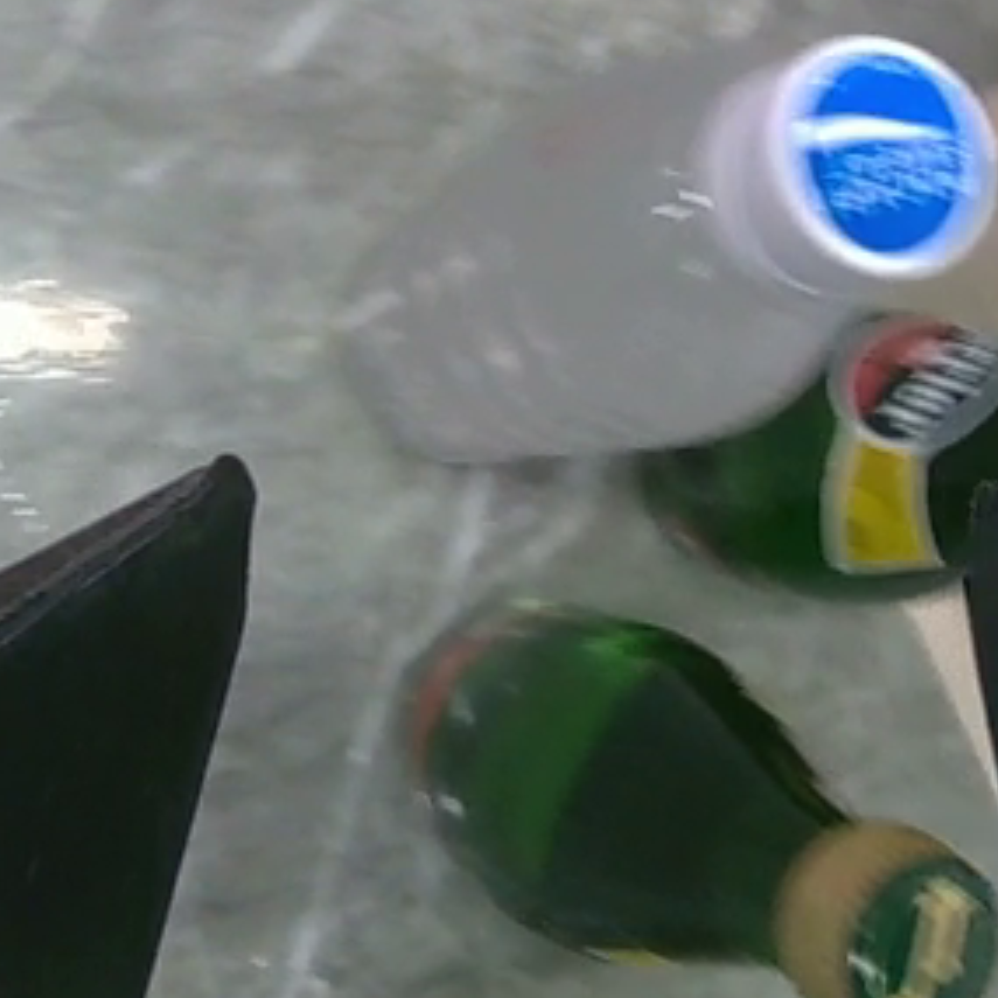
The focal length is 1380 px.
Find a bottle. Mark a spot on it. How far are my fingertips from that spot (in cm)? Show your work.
Where the fingertips would meet: at (606, 508), depth ≈ 14.9 cm
Bottle: at (607, 775), depth ≈ 24.2 cm
Ahead = object depth − fingertip depth = 24.2 − 14.9 = 9.3 cm
Right of the fingertips ≈ -0.3 cm
Down from the fingertips ≈ 5.8 cm
Distance = √(ahead² + right² + down²) = √(9.3² + (-0.3)² + 5.8²) = 11.0 cm
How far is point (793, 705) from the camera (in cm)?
38.1
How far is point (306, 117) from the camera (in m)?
0.344
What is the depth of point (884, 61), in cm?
16.4
